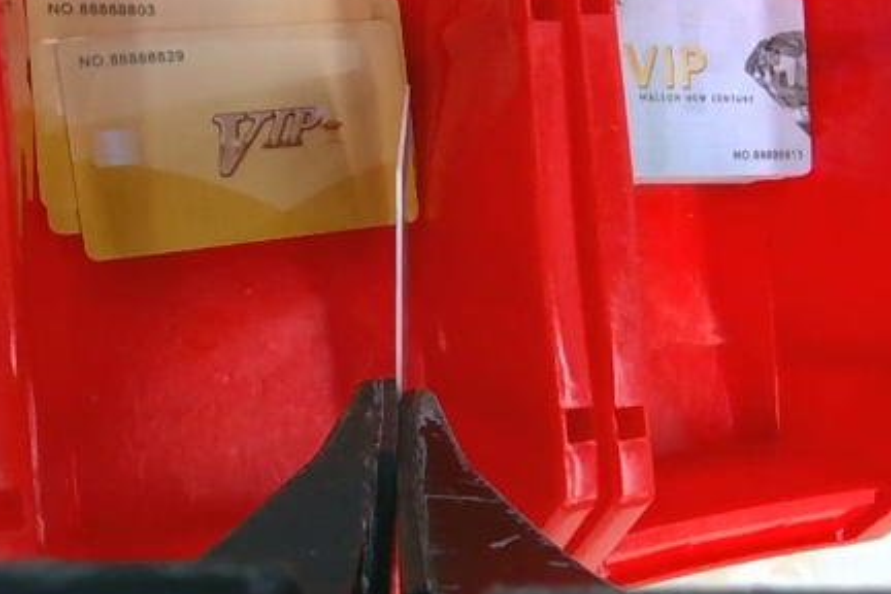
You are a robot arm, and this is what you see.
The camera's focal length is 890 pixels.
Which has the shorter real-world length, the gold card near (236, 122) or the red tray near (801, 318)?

the gold card

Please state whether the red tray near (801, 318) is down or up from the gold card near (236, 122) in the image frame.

down

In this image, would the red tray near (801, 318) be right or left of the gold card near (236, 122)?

right

